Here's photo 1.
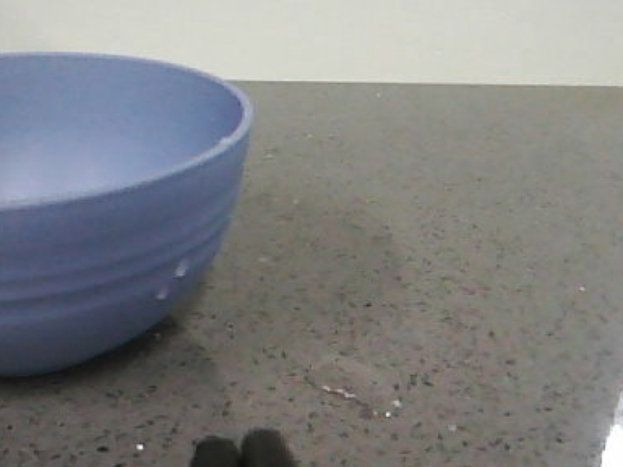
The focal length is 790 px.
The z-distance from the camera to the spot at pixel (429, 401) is 238 millimeters.
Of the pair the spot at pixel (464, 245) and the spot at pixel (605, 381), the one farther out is the spot at pixel (464, 245).
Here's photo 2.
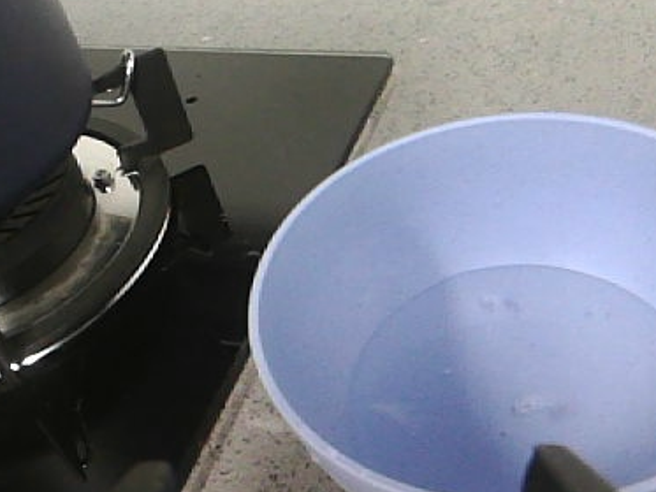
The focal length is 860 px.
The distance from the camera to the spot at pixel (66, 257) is 367 millimeters.
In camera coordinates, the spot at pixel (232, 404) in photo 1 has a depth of 230 millimeters.
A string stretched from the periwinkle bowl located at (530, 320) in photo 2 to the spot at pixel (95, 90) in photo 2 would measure 209 millimeters.
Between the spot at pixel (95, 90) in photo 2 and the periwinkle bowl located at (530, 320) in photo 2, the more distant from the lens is the spot at pixel (95, 90) in photo 2.
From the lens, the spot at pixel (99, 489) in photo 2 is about 295 millimeters away.
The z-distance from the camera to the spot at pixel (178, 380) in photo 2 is 325 millimeters.
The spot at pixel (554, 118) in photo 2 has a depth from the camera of 279 millimeters.
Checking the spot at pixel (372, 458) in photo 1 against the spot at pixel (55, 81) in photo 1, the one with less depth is the spot at pixel (372, 458) in photo 1.
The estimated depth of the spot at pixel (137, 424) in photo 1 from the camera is 220 millimeters.
